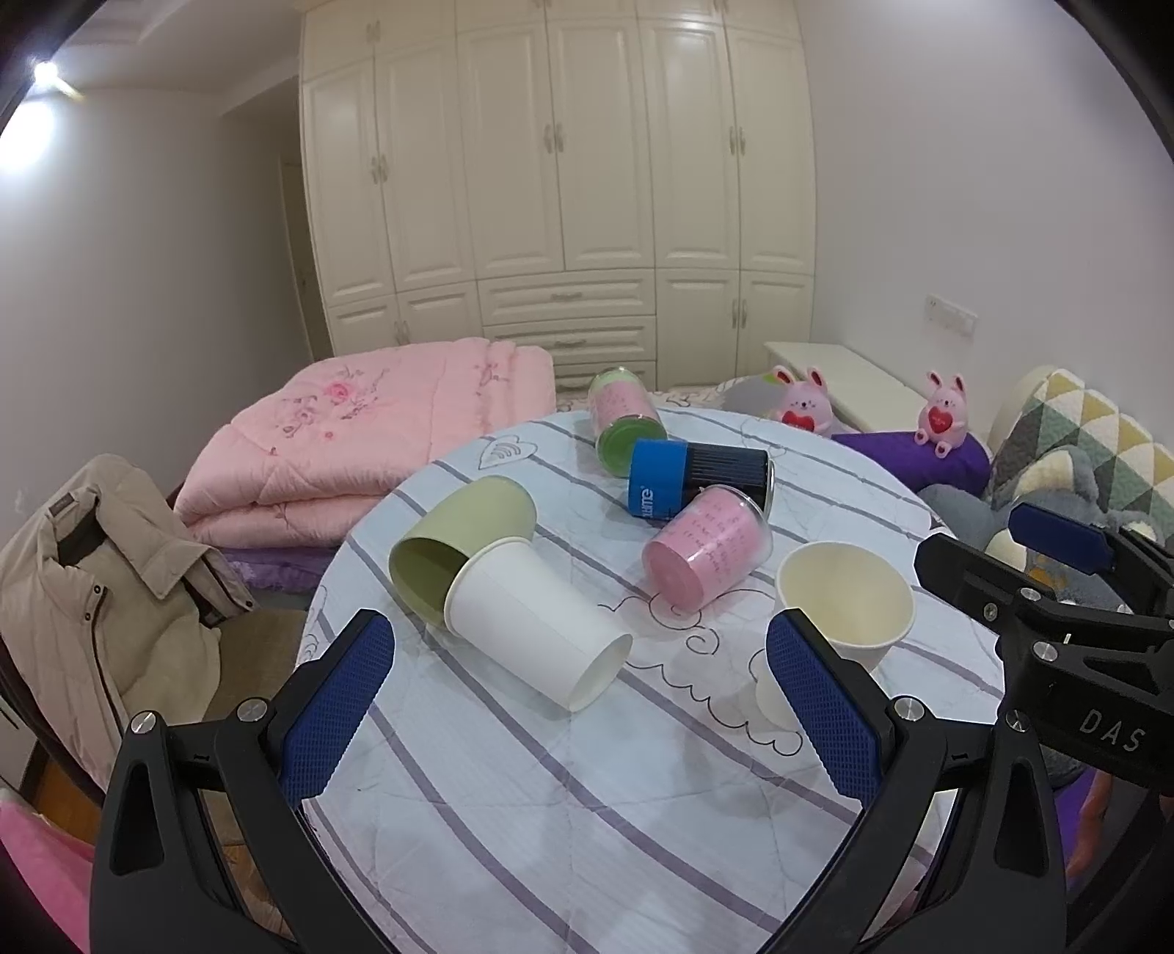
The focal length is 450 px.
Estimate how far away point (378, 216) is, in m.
1.643
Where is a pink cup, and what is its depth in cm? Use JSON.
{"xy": [709, 547], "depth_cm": 26.4}
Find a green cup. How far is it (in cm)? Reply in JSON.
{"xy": [456, 544], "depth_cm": 24.7}
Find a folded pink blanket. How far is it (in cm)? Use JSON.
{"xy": [367, 439], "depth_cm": 88.3}
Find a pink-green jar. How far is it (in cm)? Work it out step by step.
Pixel: (624, 417)
Edge pixels: (594, 433), (654, 406)
Apparent span = sqrt((654 - 594)^2 + (433 - 406)^2) = 66 px
Physical span: about 6.2 cm
Distance from the camera = focal length * physical span / apparent span = 450 * 6.2 / 66 = 42.3 cm
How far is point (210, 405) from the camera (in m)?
1.990
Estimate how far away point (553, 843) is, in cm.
15.9
